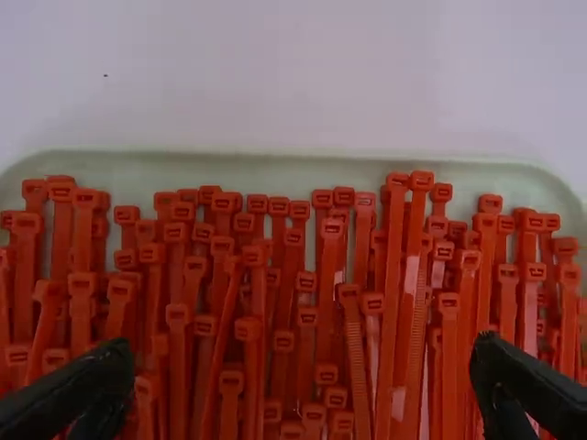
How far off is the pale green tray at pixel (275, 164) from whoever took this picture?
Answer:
The distance from the camera to the pale green tray at pixel (275, 164) is 0.162 m.
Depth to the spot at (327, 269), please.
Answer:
The spot at (327, 269) sits 0.151 m from the camera.
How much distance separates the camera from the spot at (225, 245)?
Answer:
The range from the camera to the spot at (225, 245) is 0.150 m.
